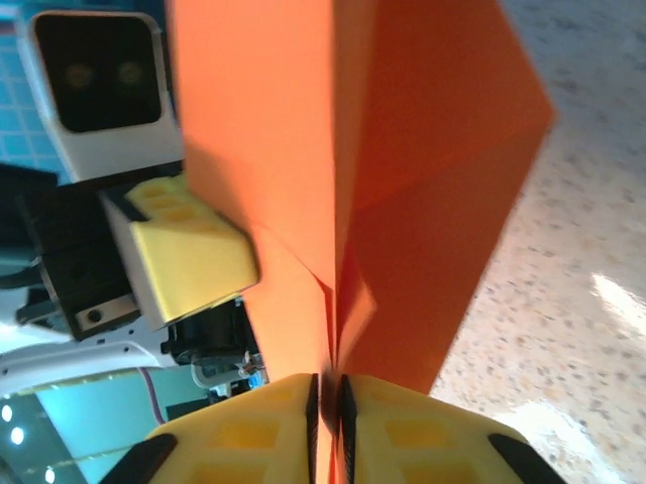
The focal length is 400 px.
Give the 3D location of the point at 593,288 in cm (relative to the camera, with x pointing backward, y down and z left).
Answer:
(-12.2, 1.3, -8.4)

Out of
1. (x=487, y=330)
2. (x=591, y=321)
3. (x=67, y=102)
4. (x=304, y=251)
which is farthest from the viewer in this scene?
(x=487, y=330)

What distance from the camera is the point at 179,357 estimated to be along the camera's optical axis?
1.371 ft

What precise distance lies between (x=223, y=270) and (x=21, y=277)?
18.9 cm

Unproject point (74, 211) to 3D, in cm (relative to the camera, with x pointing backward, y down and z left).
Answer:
(-15.7, -1.4, 10.0)

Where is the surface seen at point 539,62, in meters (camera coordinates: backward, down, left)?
(-0.132, -0.062, -0.073)

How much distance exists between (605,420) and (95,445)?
139.97 inches

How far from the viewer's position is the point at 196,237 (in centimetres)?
12.0

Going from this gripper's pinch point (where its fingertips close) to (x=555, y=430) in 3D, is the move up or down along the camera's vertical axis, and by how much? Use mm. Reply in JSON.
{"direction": "down", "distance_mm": 31}

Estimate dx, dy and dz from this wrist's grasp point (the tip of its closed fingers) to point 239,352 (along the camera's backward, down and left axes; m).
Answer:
(-0.353, 0.086, 0.097)

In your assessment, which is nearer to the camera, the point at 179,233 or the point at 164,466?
the point at 164,466

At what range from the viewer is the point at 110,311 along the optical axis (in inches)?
6.91

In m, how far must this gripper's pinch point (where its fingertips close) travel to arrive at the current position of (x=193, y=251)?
0.060

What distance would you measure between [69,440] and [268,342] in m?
3.486

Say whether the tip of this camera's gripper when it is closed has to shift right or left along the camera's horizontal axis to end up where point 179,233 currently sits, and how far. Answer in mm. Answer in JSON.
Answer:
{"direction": "left", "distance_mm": 46}

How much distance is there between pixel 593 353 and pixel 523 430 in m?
0.050

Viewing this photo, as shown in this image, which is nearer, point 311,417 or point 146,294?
point 311,417

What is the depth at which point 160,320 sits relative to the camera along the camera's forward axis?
13.4 cm

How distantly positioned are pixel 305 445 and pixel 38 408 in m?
3.456

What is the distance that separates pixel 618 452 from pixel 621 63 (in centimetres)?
11.4

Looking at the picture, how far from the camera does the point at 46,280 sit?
157 mm

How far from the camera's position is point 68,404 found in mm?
2723

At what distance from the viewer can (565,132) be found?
4.93 inches

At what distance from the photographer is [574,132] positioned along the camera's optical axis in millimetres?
122

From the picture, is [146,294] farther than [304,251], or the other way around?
[146,294]

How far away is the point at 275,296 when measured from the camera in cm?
12.4

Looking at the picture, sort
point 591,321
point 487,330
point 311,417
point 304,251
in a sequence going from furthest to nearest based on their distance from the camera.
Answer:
1. point 487,330
2. point 591,321
3. point 304,251
4. point 311,417
